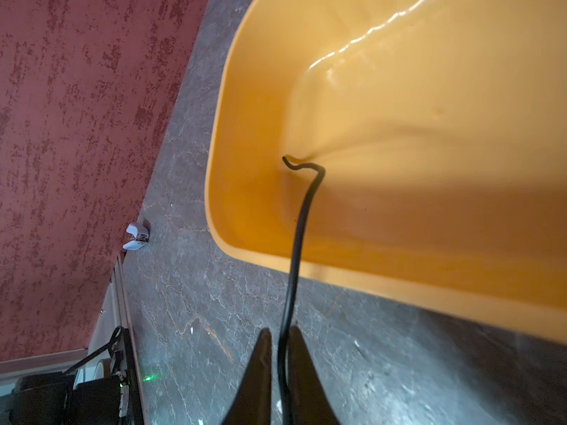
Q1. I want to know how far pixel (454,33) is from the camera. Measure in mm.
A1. Looks like 124 millimeters.

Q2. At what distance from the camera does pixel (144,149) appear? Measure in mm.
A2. About 516 millimeters.

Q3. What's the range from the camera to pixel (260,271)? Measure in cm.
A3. About 20.7 centimeters from the camera.

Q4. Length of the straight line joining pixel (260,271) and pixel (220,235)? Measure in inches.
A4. approx 3.1 inches

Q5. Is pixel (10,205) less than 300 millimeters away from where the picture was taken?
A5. no

